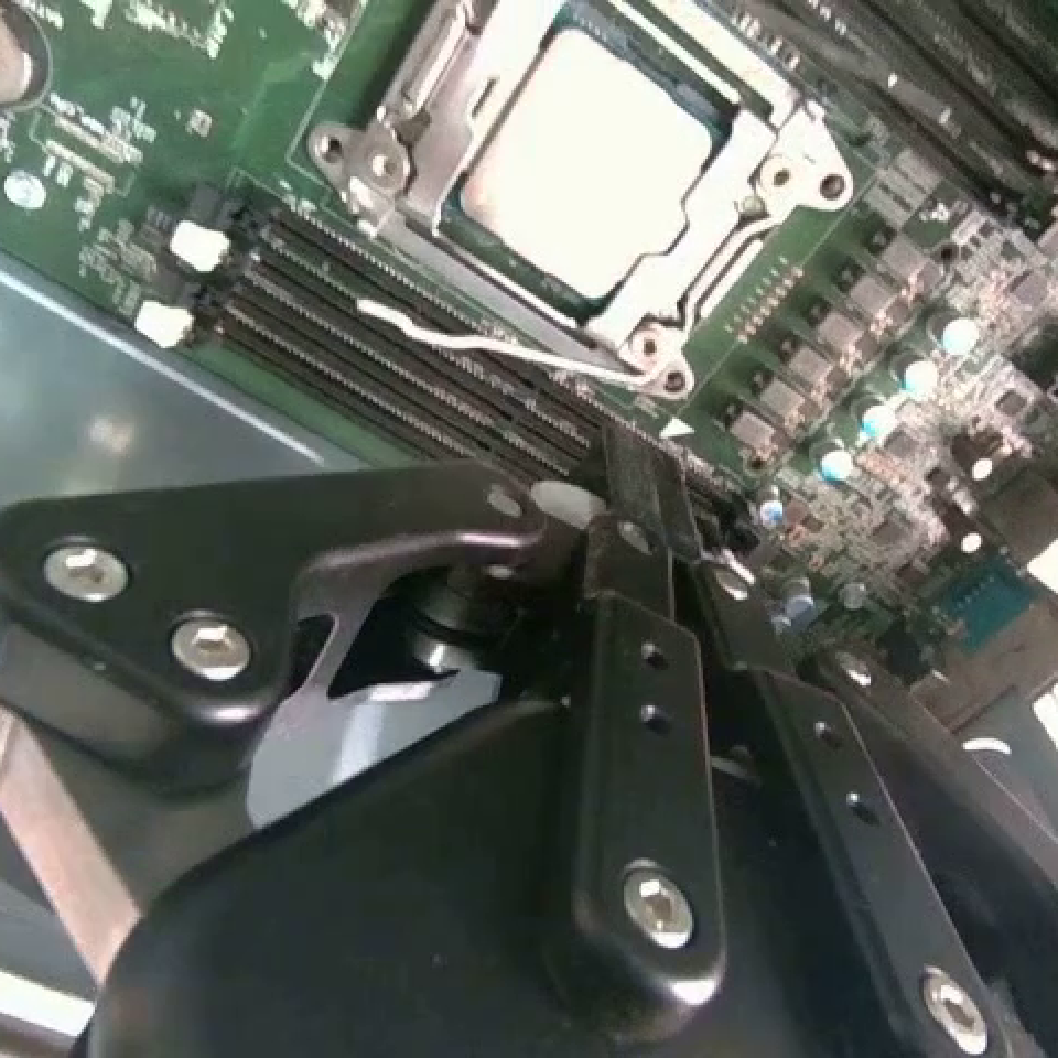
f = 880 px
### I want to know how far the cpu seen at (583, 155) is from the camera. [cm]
18.3

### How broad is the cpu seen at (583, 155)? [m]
0.044

